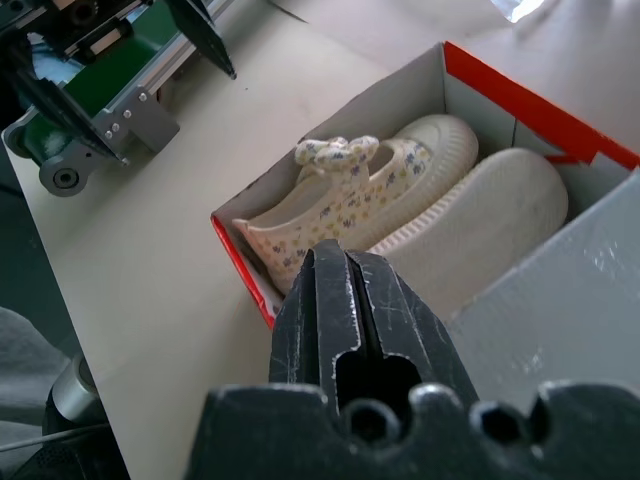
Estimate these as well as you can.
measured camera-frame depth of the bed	not in frame
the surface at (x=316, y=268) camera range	0.076 m
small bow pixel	(x=336, y=150)
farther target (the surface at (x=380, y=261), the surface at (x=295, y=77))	the surface at (x=295, y=77)
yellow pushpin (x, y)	not in frame
